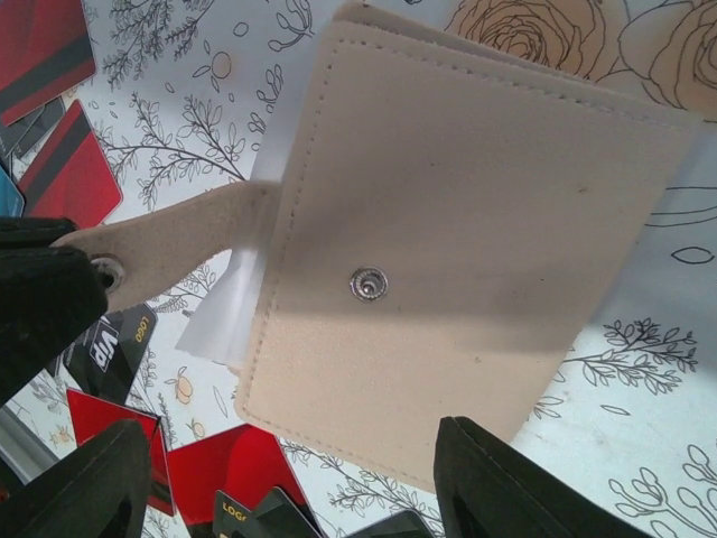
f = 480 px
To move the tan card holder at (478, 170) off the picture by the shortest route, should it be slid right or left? Right.
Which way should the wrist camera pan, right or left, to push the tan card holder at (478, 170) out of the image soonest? Left.
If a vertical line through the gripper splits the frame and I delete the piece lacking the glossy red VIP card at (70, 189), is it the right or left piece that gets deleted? Right.
